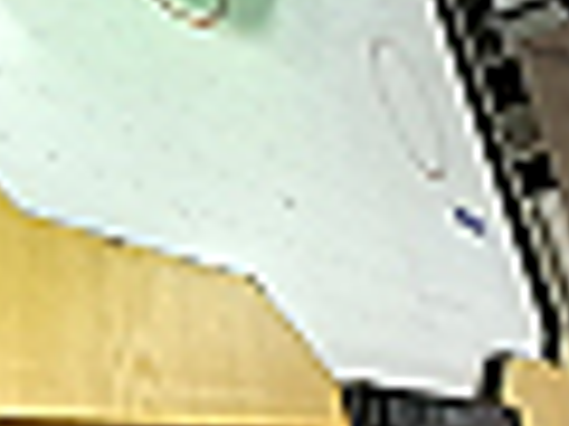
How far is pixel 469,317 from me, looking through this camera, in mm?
Along the camera's viewing axis, pixel 469,317 is 669 millimetres out.
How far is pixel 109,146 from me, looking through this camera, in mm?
Along the camera's viewing axis, pixel 109,146 is 332 millimetres out.
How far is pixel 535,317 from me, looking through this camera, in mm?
Along the camera's viewing axis, pixel 535,317 is 828 millimetres out.
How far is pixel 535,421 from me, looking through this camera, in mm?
Along the camera's viewing axis, pixel 535,421 is 688 millimetres out.
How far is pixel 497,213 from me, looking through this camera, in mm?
Along the camera's viewing axis, pixel 497,213 is 859 millimetres out.
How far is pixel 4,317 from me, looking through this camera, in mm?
Along the camera's viewing axis, pixel 4,317 is 228 millimetres out.
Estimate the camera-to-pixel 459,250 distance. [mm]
Pixel 459,250 is at a depth of 713 millimetres.
